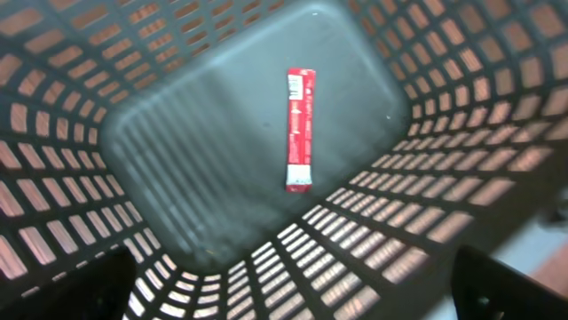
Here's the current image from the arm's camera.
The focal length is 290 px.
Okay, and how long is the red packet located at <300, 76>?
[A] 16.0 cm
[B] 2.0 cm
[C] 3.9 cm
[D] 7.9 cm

A

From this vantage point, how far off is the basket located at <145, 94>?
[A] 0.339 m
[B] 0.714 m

A

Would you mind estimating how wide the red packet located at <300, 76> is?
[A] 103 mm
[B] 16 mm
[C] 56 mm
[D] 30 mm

D

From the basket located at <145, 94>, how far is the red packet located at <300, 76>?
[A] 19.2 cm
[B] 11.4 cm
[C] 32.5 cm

A

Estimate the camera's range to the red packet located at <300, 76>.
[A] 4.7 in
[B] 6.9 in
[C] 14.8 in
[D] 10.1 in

C

